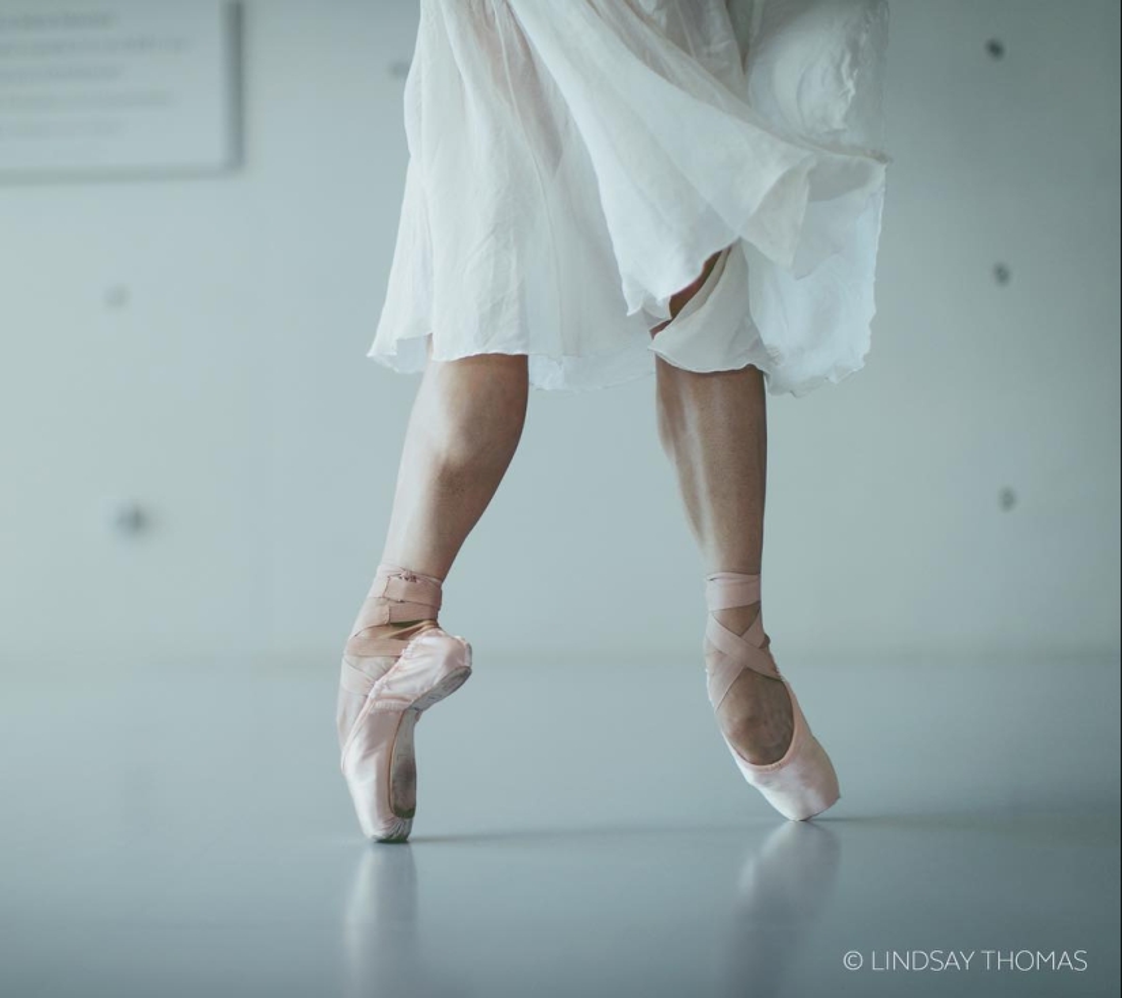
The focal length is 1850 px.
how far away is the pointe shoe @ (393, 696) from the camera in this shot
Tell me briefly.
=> Along the camera's viewing axis, the pointe shoe @ (393, 696) is 1.88 meters out.
